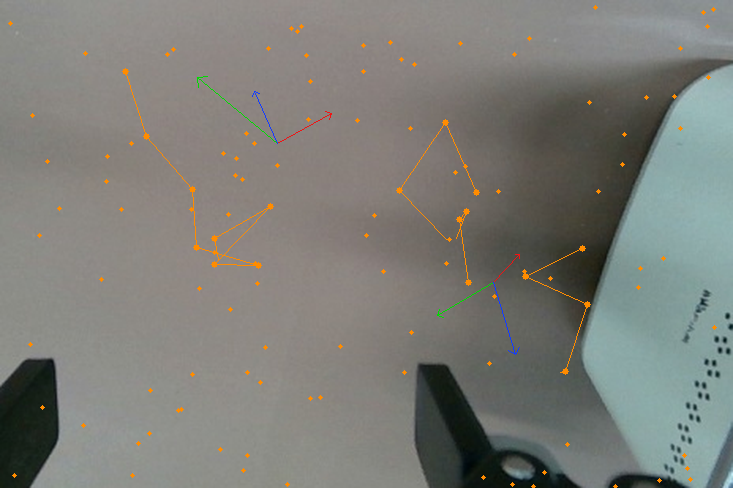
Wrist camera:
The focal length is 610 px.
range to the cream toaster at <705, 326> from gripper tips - 10.2 inches
